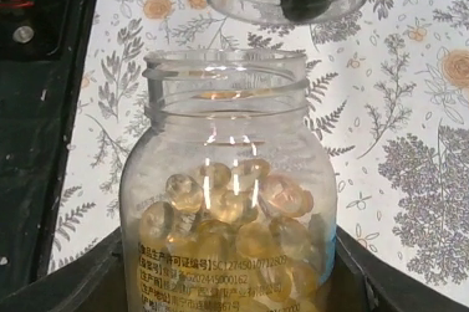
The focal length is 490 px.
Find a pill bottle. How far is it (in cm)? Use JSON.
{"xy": [229, 180], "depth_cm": 9.5}
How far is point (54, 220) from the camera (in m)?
0.379
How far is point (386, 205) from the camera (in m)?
0.368
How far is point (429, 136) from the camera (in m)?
0.392
